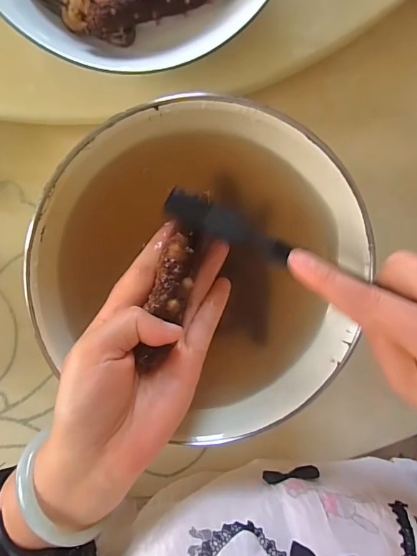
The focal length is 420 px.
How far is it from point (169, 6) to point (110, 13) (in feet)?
0.112

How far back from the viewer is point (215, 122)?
244 mm

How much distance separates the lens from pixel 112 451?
21.1cm

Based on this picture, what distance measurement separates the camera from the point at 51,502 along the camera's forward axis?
216 mm

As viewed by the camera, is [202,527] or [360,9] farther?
[360,9]

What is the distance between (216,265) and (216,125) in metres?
0.082

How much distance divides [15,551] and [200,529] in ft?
0.368

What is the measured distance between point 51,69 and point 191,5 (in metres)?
0.089

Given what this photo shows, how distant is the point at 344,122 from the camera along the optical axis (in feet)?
1.064

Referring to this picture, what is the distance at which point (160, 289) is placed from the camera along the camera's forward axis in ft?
0.791

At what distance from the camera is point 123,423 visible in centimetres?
21.8

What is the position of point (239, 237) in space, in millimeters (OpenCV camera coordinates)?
(21, -28, 304)

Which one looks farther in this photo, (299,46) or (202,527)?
(299,46)

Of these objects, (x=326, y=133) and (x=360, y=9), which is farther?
(x=326, y=133)

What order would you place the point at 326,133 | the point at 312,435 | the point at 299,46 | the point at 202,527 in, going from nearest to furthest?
the point at 202,527 < the point at 299,46 < the point at 326,133 < the point at 312,435

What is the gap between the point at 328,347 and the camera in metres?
0.283

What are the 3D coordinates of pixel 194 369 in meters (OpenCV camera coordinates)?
(-0.009, 0.055, 0.244)

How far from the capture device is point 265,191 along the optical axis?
0.969ft

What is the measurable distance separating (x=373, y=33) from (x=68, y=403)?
317mm

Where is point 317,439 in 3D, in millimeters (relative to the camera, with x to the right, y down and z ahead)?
(96, 145, 369)

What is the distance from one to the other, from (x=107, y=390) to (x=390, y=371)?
0.152m

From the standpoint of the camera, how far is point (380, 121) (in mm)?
330

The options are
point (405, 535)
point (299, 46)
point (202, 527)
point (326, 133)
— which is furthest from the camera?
point (326, 133)
